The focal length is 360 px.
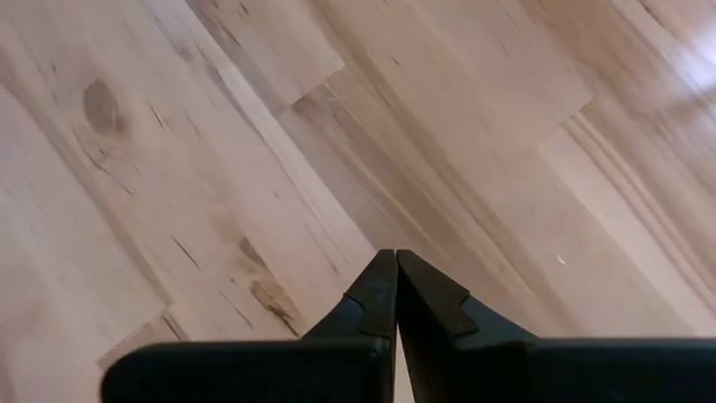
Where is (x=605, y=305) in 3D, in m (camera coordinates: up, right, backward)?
(-0.046, 0.107, -0.160)

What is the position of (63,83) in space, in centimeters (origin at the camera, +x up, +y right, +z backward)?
(6.0, -15.3, -18.2)

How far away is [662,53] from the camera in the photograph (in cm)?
17.3

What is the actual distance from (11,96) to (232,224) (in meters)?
0.133

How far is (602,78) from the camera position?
0.567 feet

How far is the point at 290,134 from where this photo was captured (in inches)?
6.86

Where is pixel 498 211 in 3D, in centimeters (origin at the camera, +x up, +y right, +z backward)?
(-0.4, 6.1, -16.7)

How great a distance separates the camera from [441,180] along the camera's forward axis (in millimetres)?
169

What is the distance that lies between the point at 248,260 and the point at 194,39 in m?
0.115

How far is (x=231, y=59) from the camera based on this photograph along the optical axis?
180mm

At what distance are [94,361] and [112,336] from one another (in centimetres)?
1.3

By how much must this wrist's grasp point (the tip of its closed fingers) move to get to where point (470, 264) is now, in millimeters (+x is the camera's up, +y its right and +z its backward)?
(-10, 37, -55)

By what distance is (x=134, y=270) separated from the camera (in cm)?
16.8

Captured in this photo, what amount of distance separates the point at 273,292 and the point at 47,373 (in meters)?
0.109

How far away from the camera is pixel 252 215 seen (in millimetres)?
170

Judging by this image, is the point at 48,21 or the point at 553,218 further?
the point at 48,21

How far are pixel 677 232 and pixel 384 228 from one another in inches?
5.23

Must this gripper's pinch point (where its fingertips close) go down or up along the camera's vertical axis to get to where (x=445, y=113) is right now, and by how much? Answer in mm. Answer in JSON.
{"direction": "up", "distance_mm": 61}

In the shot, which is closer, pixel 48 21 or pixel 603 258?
pixel 603 258

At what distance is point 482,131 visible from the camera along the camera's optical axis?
0.563 ft

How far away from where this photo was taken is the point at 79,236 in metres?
0.171

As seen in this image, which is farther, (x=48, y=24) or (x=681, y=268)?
(x=48, y=24)

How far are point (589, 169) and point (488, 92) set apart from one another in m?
0.059

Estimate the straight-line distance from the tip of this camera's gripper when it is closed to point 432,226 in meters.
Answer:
0.061

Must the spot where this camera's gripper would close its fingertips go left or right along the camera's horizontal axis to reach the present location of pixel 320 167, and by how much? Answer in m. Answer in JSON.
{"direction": "left", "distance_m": 0.032}
